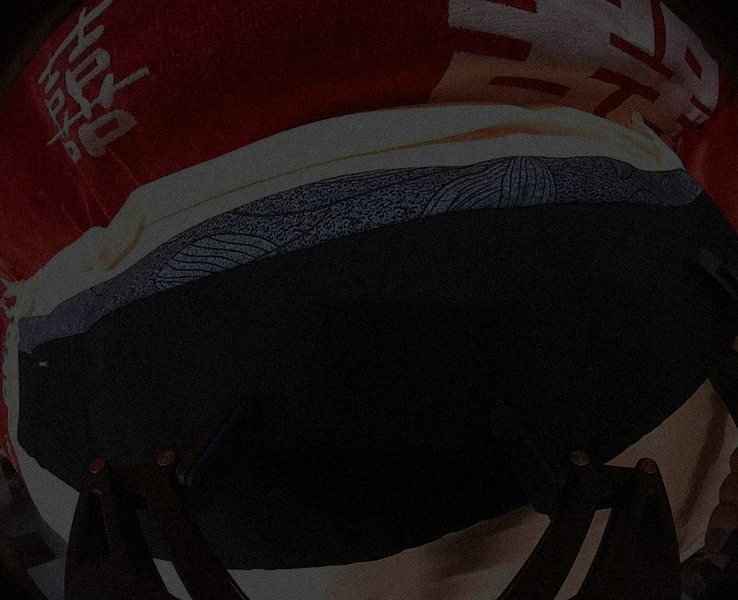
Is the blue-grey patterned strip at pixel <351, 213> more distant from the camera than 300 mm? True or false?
False.

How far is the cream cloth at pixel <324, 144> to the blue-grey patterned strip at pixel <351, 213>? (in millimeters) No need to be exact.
48 mm.

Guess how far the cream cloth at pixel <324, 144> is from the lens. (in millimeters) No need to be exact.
143 mm.

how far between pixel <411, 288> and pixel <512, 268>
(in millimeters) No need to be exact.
54 mm.

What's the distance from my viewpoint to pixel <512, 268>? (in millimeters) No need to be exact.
131 mm.

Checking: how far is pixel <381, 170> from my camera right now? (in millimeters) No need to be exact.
143 mm.

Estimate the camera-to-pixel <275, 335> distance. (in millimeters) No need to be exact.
149 mm.

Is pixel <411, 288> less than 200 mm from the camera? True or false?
True.

